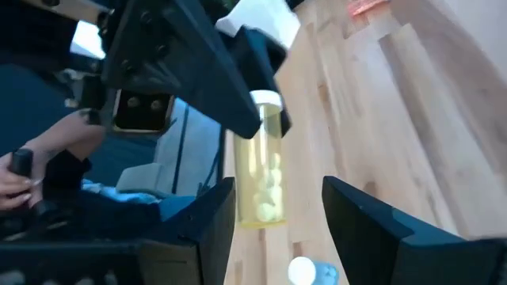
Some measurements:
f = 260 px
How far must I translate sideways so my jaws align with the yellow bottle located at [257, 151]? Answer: 0.011 metres to the left.
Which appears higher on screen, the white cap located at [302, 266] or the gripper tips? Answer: In the 2D image, the gripper tips appear higher than the white cap located at [302, 266].
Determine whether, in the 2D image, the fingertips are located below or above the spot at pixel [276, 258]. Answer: The fingertips appear above the spot at pixel [276, 258] in the 2D image.
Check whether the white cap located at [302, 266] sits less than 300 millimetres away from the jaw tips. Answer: Yes
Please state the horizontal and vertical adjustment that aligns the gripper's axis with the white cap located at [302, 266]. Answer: Move 0.031 metres to the right and 0.143 metres down.
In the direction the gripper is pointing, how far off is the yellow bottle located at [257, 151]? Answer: 0.019 metres in the pointing direction.
